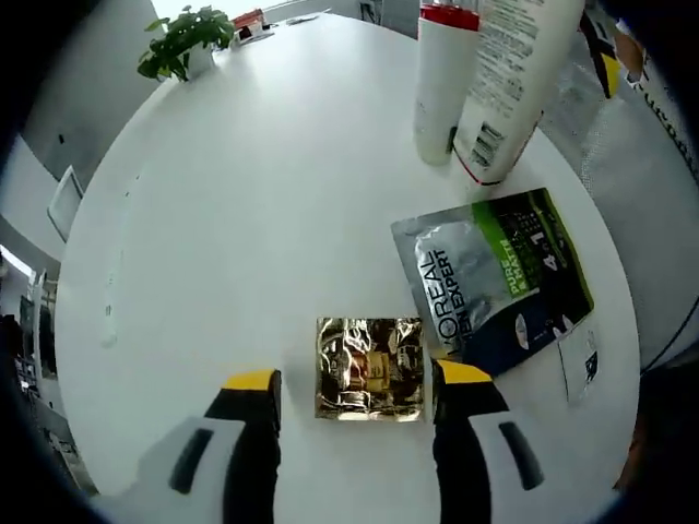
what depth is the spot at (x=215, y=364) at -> About 12.9 centimeters
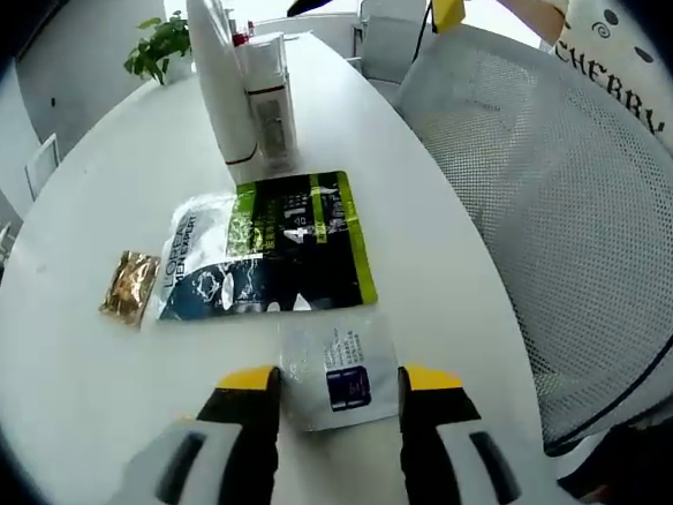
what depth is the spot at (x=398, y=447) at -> About 9.4 centimeters
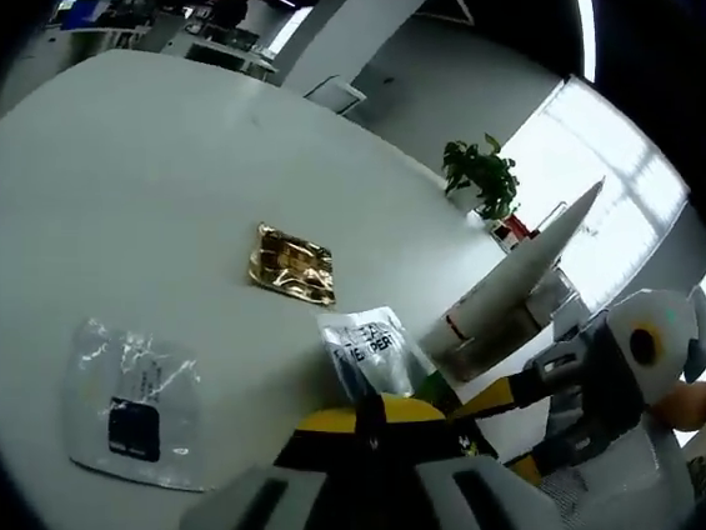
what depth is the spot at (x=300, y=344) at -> About 13.9 centimeters
